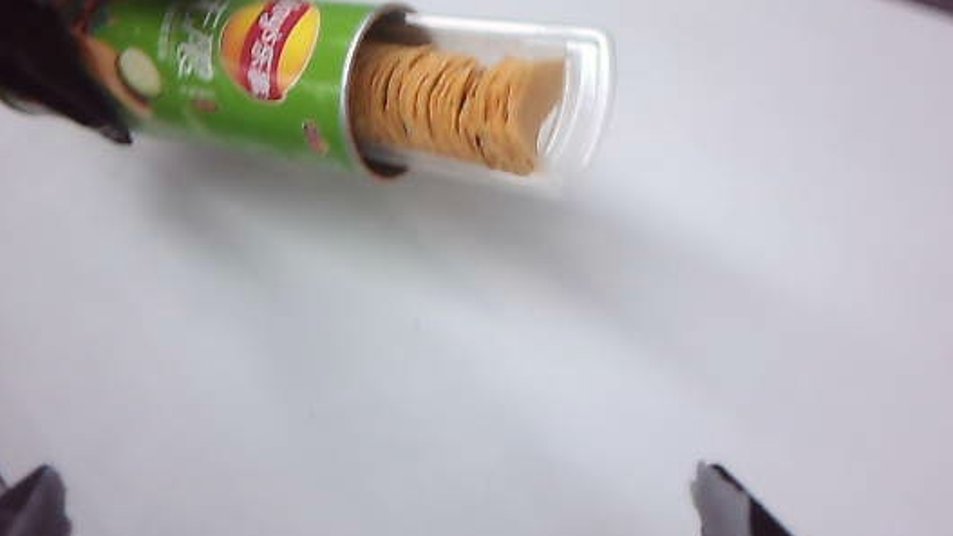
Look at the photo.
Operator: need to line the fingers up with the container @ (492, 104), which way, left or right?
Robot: right
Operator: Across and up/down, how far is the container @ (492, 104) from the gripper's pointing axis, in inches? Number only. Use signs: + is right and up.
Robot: [0.7, -1.7]
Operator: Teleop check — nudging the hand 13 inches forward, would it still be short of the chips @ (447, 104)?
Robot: no
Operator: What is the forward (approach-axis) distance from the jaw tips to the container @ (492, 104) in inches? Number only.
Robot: 6.8
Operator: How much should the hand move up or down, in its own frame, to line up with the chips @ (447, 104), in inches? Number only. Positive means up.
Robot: -1.9
